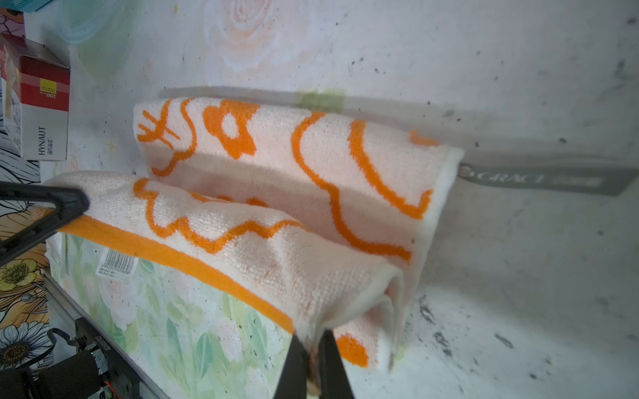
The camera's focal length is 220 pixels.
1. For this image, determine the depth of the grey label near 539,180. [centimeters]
9.4 centimeters
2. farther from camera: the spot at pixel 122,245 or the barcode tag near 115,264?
The barcode tag near 115,264
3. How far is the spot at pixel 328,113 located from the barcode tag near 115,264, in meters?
0.343 meters
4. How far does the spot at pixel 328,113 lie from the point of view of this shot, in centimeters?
12.3 centimeters
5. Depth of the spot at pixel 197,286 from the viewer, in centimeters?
22.1 centimeters
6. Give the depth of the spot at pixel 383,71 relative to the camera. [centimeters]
11.9 centimeters
